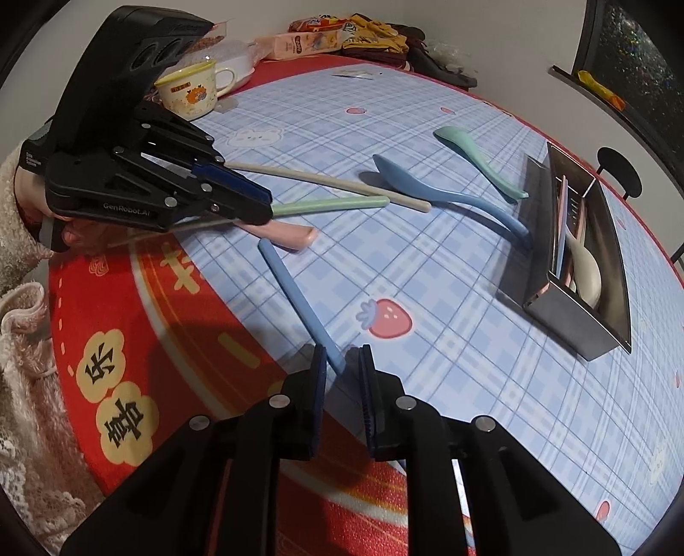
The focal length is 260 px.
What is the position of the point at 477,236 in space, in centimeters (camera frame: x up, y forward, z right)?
(3.7, 18.1, 10.6)

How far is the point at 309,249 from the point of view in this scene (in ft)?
0.553

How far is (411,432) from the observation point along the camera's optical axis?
0.067m

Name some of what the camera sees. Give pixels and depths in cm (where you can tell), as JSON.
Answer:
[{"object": "blue chopstick", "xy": [295, 294], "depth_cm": 15.1}, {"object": "white spoon", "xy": [588, 265]}, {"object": "cream mug", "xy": [192, 89], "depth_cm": 25.1}, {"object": "steel tray", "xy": [530, 239], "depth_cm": 17.6}]

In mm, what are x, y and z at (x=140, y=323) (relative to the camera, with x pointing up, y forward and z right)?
(-25, 136, -133)

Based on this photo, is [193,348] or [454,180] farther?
[454,180]

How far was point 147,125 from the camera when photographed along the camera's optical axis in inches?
4.55

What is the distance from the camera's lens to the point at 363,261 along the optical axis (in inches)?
6.48

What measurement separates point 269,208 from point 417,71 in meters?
1.031

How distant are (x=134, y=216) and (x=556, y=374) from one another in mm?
264

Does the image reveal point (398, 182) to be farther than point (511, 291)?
Yes

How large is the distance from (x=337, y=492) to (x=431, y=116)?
42.0cm

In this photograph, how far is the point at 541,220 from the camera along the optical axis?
18.6cm

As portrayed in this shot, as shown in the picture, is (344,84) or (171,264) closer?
(171,264)

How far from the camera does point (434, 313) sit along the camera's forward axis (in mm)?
147

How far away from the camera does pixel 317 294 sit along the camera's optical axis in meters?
0.152

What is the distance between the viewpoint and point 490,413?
11.5cm

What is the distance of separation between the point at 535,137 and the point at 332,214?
46.3 cm
